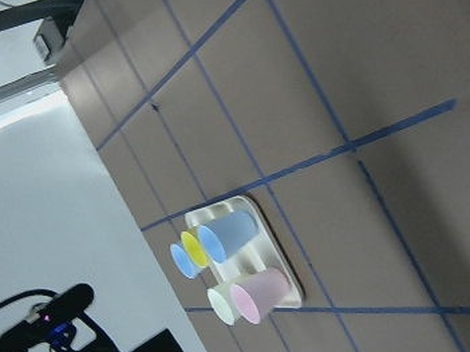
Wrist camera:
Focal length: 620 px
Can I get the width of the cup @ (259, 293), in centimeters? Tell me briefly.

That'd be about 6.5 cm.

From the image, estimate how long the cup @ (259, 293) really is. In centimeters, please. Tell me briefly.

About 9.7 cm.

